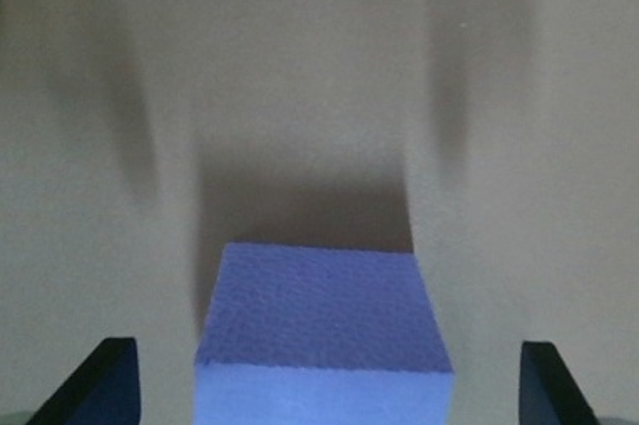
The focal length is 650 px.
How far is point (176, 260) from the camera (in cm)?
20.2
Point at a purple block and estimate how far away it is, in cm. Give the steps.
Location: (325, 375)
Endpoints: (196, 384), (449, 396)
Size in the image = √((449 − 196)² + (396 − 384)²) = 253 px
Real size ≈ 5.9 cm
Depth = focal length × real size ÷ size in the image = 650 × 5.9 ÷ 253 = 15.2 cm
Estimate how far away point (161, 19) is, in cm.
18.0
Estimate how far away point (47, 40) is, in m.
0.179
